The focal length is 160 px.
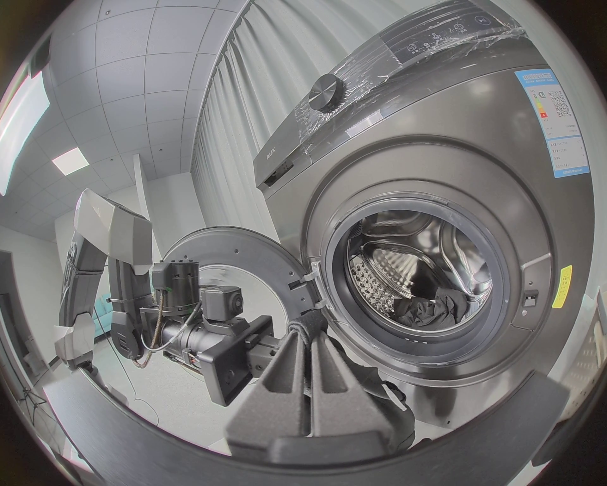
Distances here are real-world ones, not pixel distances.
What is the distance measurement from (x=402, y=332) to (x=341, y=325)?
5.93 inches

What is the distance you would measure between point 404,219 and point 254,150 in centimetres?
131.9

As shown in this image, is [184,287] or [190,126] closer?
[184,287]

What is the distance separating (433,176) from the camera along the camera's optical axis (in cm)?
15.4

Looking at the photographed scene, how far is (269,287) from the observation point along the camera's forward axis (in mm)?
360

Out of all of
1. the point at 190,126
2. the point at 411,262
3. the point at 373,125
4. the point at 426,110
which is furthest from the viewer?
the point at 190,126

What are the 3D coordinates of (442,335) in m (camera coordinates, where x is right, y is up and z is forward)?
(0.281, -0.189, 0.245)

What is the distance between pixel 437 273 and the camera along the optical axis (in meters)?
0.416

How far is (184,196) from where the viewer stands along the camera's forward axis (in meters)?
3.620

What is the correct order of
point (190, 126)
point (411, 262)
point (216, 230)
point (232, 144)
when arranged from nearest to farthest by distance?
point (216, 230)
point (411, 262)
point (232, 144)
point (190, 126)

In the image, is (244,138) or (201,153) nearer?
(244,138)

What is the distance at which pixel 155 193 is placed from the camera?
3.160m

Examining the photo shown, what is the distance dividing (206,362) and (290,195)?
1.050 ft

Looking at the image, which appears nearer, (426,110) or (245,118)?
(426,110)

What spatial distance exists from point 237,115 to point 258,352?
6.205 ft

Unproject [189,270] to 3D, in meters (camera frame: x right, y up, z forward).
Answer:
(-0.133, -0.031, 0.167)

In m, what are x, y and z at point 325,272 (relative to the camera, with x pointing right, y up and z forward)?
(0.047, -0.064, 0.355)

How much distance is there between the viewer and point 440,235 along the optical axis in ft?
1.229

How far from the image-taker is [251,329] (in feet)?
0.494

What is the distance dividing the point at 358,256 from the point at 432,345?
0.399 meters

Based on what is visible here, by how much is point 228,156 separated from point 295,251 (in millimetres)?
1888

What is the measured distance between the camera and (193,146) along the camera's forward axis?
112.40 inches

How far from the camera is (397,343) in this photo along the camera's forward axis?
0.975 ft
